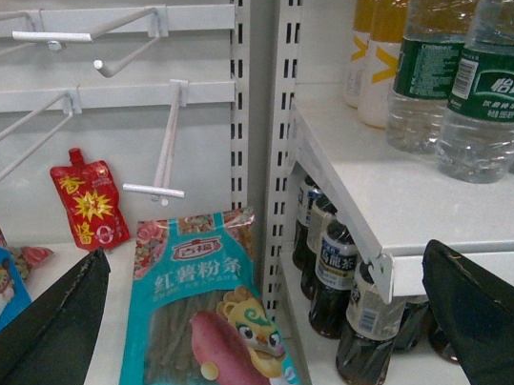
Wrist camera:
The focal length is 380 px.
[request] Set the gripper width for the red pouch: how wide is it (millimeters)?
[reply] 88 millimeters.
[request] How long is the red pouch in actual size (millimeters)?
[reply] 175 millimeters.
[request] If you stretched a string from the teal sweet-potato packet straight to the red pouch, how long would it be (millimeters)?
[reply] 281 millimeters.
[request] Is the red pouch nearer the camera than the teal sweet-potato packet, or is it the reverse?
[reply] The teal sweet-potato packet.
